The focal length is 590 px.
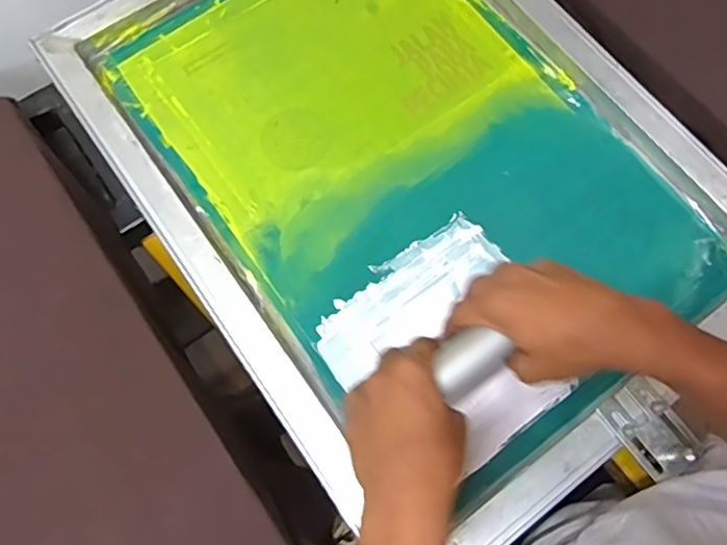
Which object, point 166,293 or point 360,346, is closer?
point 360,346

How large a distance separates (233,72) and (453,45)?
236mm

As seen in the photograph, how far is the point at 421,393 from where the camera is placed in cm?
36.1

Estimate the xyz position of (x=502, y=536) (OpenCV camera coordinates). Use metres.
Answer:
(0.110, 0.206, 0.456)

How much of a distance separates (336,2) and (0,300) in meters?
0.45

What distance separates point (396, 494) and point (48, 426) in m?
0.36

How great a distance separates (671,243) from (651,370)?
251 mm

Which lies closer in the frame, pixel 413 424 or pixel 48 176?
pixel 413 424

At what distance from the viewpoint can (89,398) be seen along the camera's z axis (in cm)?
56.4

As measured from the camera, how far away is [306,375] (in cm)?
52.2

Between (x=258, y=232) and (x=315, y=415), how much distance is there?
0.19m

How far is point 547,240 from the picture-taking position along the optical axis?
56.3 centimetres

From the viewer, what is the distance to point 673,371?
13.42 inches

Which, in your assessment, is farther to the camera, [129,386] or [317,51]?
[317,51]

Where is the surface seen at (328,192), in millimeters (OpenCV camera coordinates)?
(-32, -79, 594)

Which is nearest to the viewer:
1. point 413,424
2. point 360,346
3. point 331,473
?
point 413,424

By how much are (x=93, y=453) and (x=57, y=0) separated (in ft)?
2.03

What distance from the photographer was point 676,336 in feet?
1.14

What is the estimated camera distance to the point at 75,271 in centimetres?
60.0

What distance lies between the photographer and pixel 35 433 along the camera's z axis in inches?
21.44

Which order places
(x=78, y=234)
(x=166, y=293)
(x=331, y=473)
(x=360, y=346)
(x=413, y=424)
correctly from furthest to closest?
(x=166, y=293)
(x=78, y=234)
(x=360, y=346)
(x=331, y=473)
(x=413, y=424)

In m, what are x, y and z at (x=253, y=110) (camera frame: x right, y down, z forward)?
(-0.110, -0.167, 0.628)

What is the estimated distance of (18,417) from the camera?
0.55 metres
